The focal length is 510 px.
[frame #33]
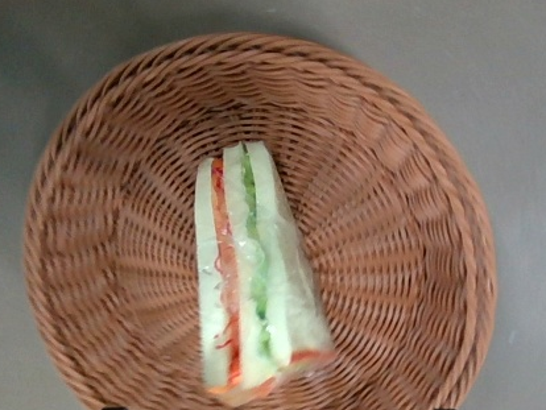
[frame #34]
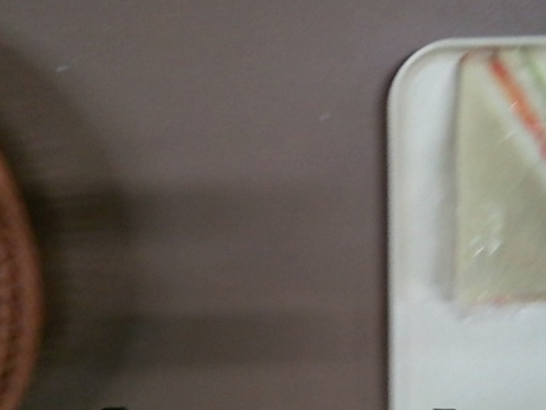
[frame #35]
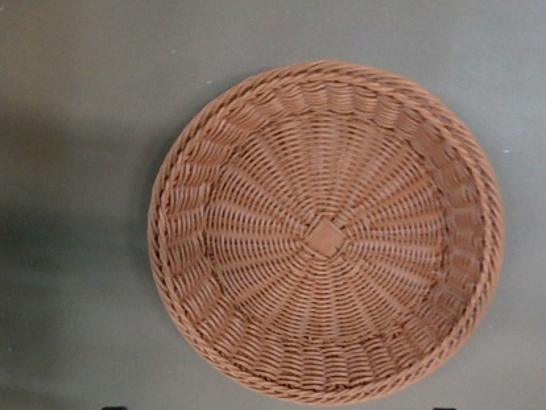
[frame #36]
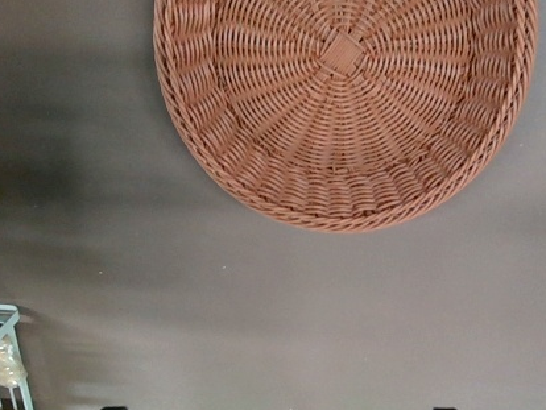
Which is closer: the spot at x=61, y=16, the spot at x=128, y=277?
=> spot at x=61, y=16
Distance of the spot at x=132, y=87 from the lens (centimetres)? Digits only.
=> 48.7
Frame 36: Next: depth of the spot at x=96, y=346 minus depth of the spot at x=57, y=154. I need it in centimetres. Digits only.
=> 9.0
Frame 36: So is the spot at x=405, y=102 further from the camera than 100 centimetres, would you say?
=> No.
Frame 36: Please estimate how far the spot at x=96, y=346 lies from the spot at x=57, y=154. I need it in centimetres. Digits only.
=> 23.2
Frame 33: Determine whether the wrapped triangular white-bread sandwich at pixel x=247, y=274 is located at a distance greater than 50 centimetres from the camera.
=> No.
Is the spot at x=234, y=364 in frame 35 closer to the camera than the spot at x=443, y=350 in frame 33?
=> No.
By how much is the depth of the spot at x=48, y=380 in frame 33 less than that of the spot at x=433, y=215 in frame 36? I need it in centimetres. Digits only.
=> 7.9
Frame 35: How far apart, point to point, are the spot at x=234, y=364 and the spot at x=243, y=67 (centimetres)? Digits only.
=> 25.9
